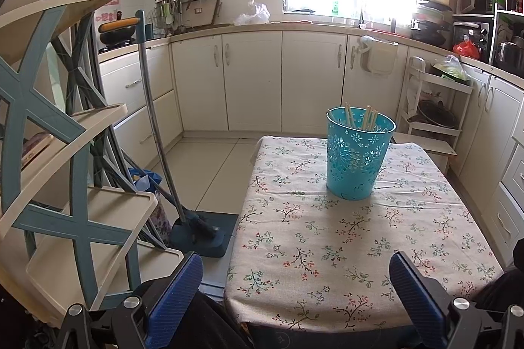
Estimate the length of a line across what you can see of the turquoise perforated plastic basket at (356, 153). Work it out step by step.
Physical span ≈ 10.8 cm
Edge pixels: (327, 150), (383, 159)
Span in pixels = √((383 − 327)² + (159 − 150)²) = 57 px
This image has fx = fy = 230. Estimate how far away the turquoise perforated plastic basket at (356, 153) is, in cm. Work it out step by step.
Depth = focal length × physical span / span in pixels = 230 × 10.8 / 57 = 43.6 cm
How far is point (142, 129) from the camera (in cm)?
110.1
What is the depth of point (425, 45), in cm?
103.0
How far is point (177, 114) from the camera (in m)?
1.458
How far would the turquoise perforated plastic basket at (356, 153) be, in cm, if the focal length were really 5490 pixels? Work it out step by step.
Depth = focal length × physical span / span in pixels = 5490 × 10.8 / 57 = 1040.2 cm
